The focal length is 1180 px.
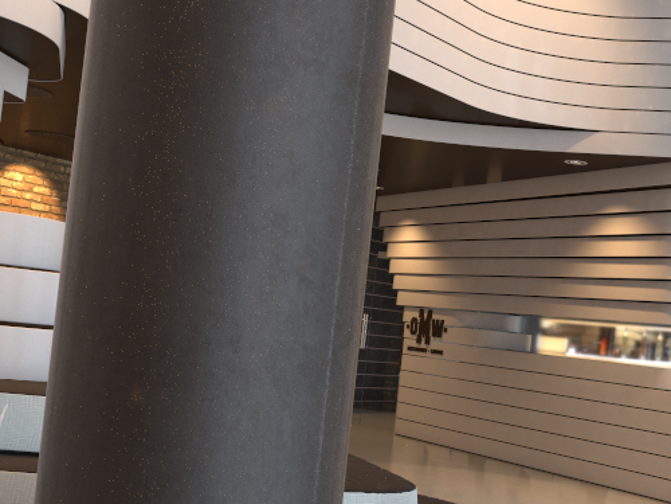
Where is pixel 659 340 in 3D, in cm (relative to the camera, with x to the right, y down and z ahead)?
(284, 78, 1019)

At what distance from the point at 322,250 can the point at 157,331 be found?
0.21 m

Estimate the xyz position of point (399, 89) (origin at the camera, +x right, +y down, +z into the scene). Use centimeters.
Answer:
(46, -116, 850)

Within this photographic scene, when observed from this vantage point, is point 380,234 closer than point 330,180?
No

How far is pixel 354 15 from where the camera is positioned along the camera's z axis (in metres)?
1.40

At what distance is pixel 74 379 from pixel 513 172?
9608mm

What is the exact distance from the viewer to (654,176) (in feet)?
30.6

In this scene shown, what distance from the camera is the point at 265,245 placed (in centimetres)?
133

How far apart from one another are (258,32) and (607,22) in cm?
831

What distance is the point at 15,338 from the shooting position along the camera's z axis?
367 cm

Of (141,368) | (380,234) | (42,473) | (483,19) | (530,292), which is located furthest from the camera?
(380,234)

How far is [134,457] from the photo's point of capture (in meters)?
1.31

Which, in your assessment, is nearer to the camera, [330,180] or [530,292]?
[330,180]

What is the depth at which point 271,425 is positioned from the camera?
52.4 inches

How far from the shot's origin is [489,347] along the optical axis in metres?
12.5

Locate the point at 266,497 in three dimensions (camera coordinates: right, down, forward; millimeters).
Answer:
(-77, 276, 1327)

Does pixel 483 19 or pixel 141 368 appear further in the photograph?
pixel 483 19

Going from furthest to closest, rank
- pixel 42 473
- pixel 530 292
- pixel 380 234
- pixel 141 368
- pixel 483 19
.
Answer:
pixel 380 234 → pixel 530 292 → pixel 483 19 → pixel 42 473 → pixel 141 368

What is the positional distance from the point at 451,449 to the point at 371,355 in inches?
84.0

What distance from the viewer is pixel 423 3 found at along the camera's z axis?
26.9 feet

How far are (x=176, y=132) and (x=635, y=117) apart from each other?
8178 millimetres

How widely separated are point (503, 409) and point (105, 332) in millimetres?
10462

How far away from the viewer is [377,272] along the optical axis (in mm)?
14020
